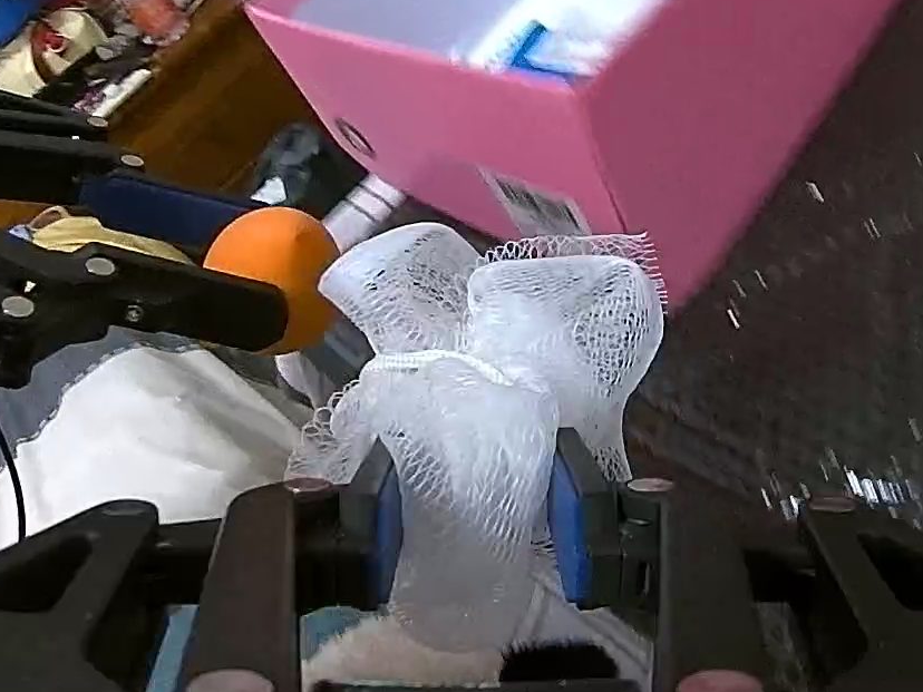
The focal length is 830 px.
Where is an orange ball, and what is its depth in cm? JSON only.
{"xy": [271, 244], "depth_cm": 21.3}
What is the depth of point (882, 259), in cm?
26.8
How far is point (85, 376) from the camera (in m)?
0.847
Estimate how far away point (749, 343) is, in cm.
27.2
